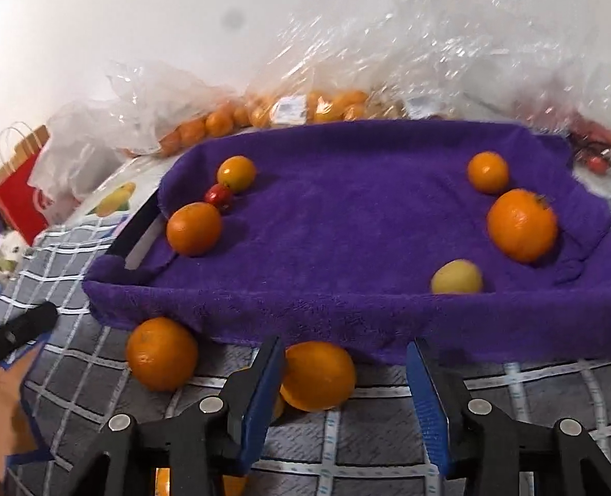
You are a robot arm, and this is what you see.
Which is nearest the camera out of the point at 219,195 and point 509,285? Format: JSON
Answer:
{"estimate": "point 509,285"}
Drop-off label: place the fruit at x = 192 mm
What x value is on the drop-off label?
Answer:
192 mm
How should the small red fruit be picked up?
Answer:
Grip it lightly around its sides so it doesn't get squashed or roll away.
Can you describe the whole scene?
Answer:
A table with a grey and white checked cloth holds a tray lined with purple fabric, with fruit both inside it and in front of it. Clear plastic bags, some with orange fruit inside, sit behind the tray against a pale wall. Dark gripper fingers with blue parts reach in from the bottom.
From where this photo was taken, how far away is the yellow fruit at 457,277 in inches? Format: JSON
Answer:
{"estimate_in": 5.4}
What's the camera depth reading for the purple towel at 366,233 in inches? Format: JSON
Answer:
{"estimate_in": 8.1}
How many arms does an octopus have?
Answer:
An octopus has eight arms.
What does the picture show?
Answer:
A gripper is over a checked cloth with oranges on it, in front of a purple cloth-lined tray holding several fruits.
